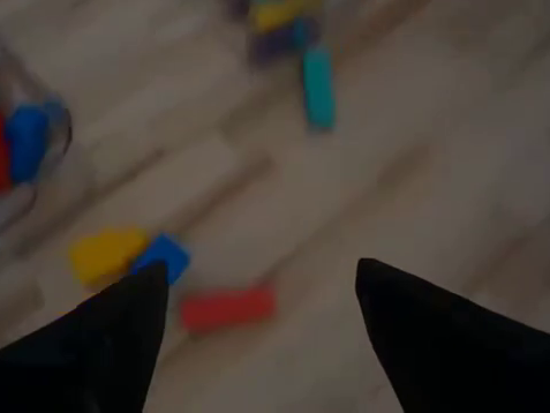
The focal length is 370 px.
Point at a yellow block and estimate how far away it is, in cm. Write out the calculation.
Pixel: (105, 252)
Opposite edges: (74, 268), (148, 242)
Span in pixels = √((148 − 74)² + (268 − 242)²) = 78 px
Actual span ≈ 5.9 cm
Depth = focal length × actual span ÷ span in pixels = 370 × 5.9 ÷ 78 = 28.0 cm
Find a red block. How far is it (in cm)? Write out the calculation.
Pixel: (212, 310)
Opposite edges: (181, 317), (275, 299)
Span in pixels = √((275 − 181)² + (317 − 299)²) = 96 px
Actual span ≈ 7.8 cm
Depth = focal length × actual span ÷ span in pixels = 370 × 7.8 ÷ 96 = 30.1 cm
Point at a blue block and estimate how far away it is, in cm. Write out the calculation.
Pixel: (317, 59)
Opposite edges: (305, 89), (333, 86)
Span in pixels = √((333 − 305)² + (89 − 86)²) = 28 px
Actual span ≈ 2.7 cm
Depth = focal length × actual span ÷ span in pixels = 370 × 2.7 ÷ 28 = 35.7 cm
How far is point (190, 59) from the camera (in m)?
0.367
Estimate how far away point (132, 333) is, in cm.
7.6
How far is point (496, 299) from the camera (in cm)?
34.9
